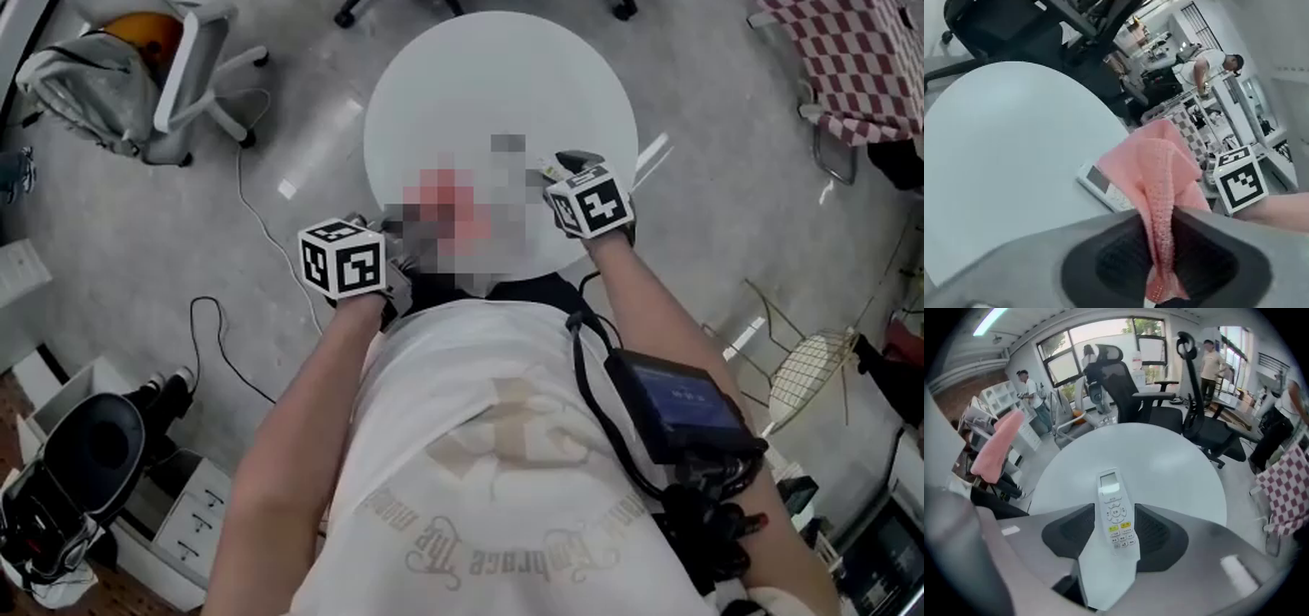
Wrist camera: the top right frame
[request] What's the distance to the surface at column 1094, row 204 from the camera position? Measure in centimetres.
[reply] 27.6 centimetres.
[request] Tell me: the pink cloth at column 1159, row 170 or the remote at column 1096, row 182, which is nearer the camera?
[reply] The pink cloth.
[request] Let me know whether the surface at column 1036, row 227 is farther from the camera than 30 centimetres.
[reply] Nope.
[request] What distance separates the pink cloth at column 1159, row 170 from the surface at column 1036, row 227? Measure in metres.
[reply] 0.165 metres.
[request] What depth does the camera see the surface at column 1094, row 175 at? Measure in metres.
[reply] 0.302 metres.
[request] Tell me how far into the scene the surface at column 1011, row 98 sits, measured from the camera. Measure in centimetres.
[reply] 22.9 centimetres.
